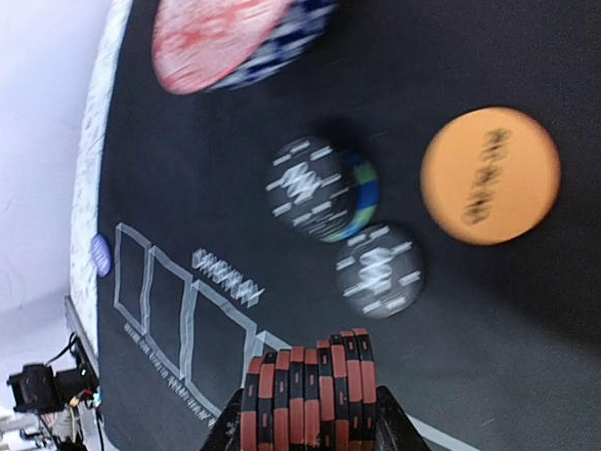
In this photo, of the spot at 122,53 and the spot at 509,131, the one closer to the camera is the spot at 509,131.
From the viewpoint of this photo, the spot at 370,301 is 14.7 centimetres away.
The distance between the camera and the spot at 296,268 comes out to 17.6 centimetres.
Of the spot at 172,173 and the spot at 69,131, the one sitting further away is the spot at 69,131.
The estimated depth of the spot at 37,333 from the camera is 61.0 centimetres.
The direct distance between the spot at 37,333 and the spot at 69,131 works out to 45.5 centimetres.
